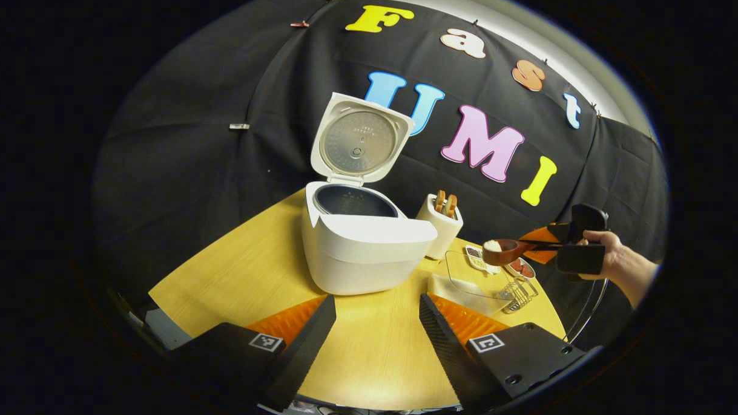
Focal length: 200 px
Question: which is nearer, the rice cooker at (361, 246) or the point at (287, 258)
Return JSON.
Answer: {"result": "rice cooker at (361, 246)"}

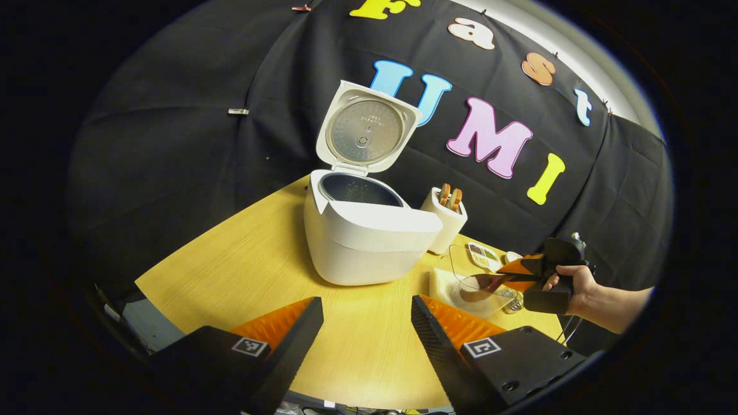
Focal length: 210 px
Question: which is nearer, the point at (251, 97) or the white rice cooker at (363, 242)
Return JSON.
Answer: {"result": "white rice cooker at (363, 242)"}

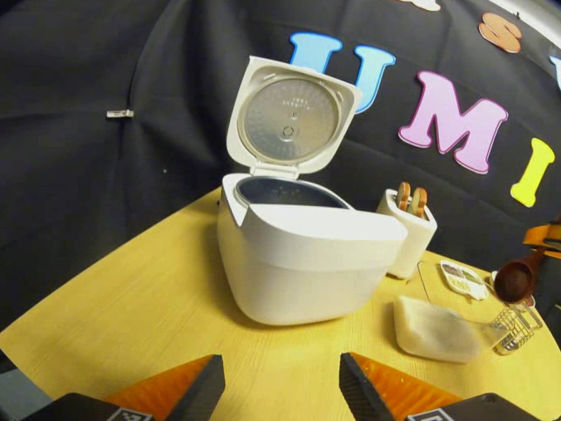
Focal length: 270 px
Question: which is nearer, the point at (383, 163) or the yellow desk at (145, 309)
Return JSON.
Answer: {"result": "yellow desk at (145, 309)"}

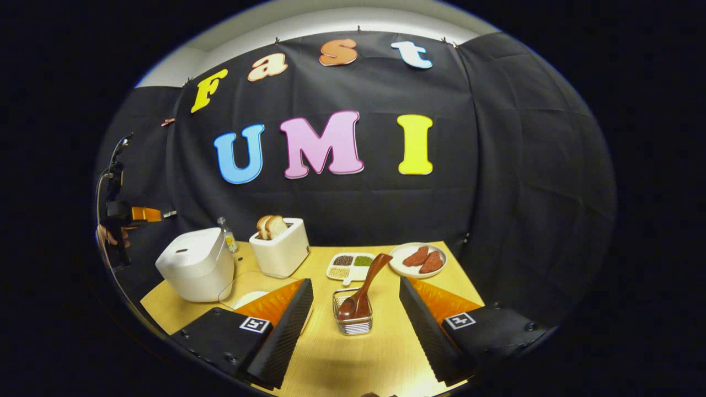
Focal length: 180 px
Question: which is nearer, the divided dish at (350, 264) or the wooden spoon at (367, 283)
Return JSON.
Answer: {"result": "wooden spoon"}

